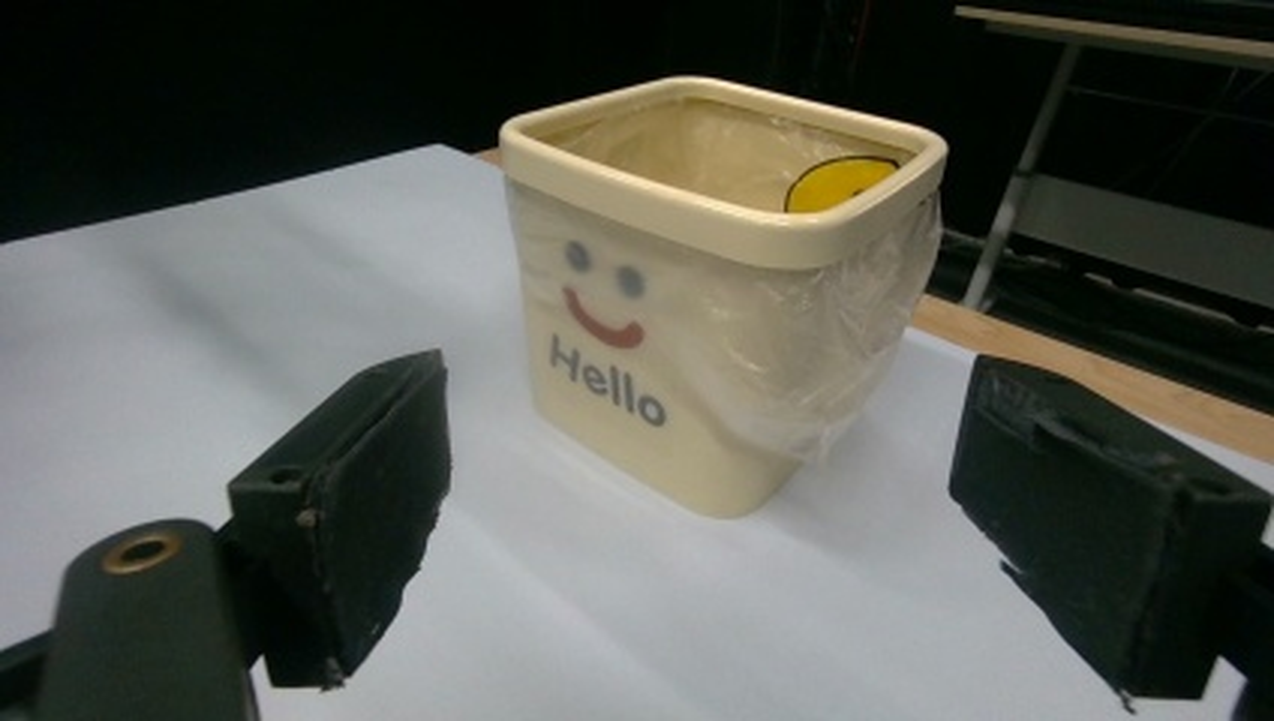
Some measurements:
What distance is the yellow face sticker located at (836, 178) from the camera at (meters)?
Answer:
Looks like 0.333 meters.
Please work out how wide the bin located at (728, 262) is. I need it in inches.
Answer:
6.4 inches, roughly.
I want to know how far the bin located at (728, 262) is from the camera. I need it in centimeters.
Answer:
It's 22.1 centimeters away.
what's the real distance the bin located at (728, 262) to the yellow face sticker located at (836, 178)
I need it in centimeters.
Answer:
The distance is about 14.5 centimeters.
